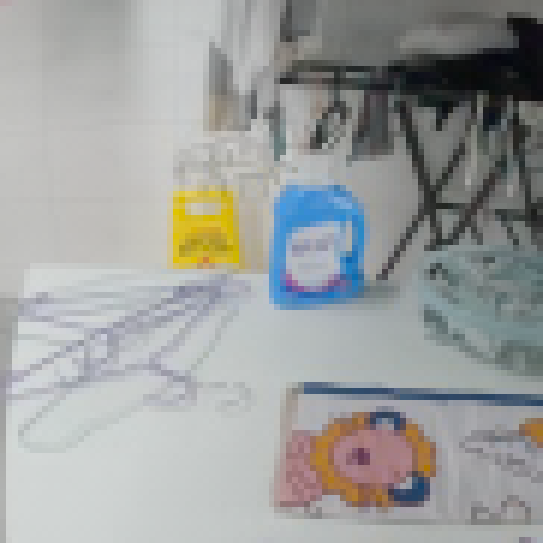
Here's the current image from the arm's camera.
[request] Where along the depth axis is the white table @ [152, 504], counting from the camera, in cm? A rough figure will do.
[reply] That's 46 centimetres.
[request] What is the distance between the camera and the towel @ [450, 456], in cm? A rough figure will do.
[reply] Roughly 49 centimetres from the viewpoint.
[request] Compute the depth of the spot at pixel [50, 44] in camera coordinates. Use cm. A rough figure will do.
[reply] About 181 centimetres.
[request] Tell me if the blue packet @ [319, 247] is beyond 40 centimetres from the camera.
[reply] yep
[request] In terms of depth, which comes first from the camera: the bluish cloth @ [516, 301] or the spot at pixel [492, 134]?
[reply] The bluish cloth @ [516, 301] is in front.
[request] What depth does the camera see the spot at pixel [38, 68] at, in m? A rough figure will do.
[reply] It's 1.86 metres away.
